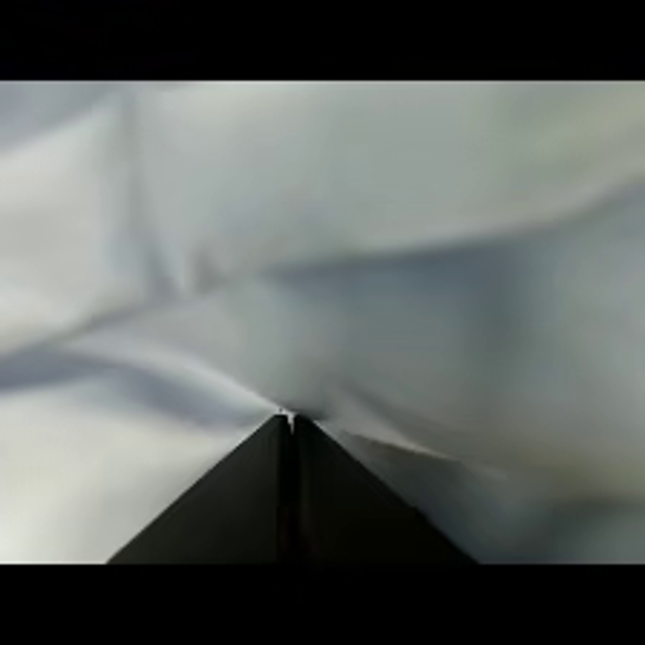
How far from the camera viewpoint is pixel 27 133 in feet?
0.570

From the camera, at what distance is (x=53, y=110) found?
177mm

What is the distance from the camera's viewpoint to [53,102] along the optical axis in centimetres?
17.7

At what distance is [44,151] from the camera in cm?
17.7
